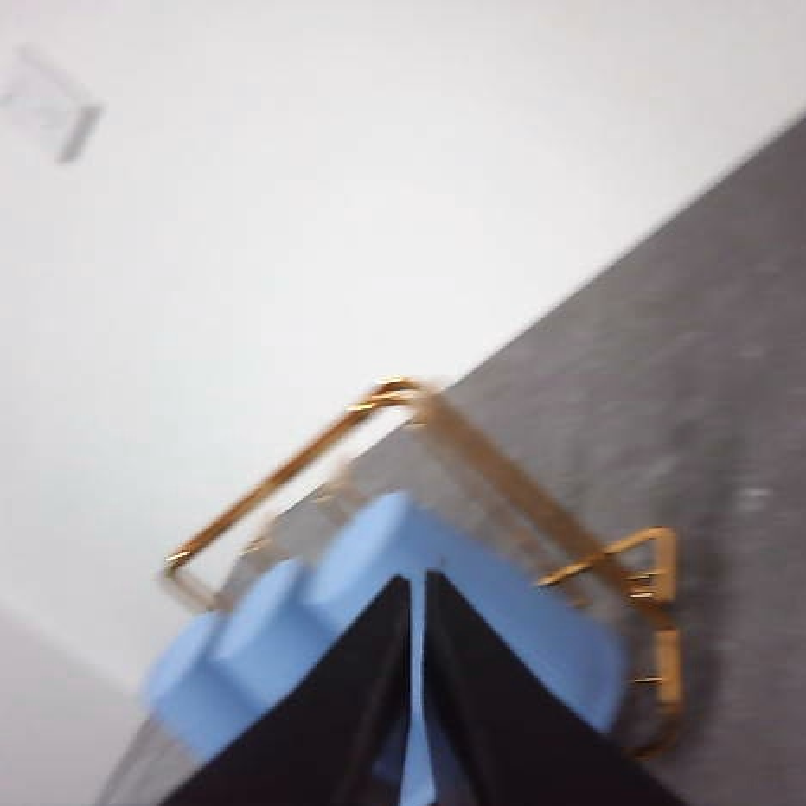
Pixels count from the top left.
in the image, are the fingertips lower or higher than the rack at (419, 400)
lower
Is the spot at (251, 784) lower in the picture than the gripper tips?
yes
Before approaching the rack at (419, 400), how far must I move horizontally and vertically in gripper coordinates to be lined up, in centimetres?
right 0.2 cm, down 4.2 cm
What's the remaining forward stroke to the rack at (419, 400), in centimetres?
20.3 cm
